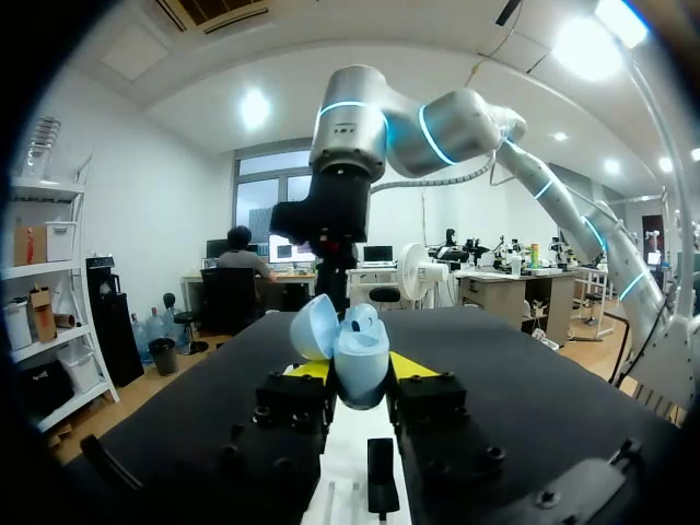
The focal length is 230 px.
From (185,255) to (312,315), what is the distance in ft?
9.380

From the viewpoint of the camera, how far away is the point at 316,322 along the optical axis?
0.373 ft

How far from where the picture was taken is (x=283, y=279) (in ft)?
6.709

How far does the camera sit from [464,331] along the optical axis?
479 millimetres

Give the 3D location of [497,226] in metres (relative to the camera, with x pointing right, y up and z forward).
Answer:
(1.788, 0.531, 2.601)

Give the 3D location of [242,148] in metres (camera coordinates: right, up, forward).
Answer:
(-1.757, 1.776, 2.765)

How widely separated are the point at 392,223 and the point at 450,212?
0.774 meters

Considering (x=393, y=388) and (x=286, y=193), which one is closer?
(x=393, y=388)

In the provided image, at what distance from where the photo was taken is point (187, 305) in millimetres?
2071

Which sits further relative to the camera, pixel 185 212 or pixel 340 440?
pixel 185 212

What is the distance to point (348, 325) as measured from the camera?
117mm

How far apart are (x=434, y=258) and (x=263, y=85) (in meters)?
2.218

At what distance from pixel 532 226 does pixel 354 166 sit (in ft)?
11.062

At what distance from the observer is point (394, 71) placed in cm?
147.0

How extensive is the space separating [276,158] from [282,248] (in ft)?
4.976

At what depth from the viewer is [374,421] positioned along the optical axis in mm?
211

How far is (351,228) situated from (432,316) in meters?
0.484

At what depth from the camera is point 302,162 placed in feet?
9.551

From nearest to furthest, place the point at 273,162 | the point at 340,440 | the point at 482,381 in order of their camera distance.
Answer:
the point at 340,440 → the point at 482,381 → the point at 273,162

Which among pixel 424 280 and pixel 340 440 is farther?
pixel 424 280

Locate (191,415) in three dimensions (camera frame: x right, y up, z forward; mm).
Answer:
(-211, -185, 185)

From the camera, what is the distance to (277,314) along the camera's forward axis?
0.691 meters

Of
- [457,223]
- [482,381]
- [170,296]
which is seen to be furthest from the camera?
[457,223]
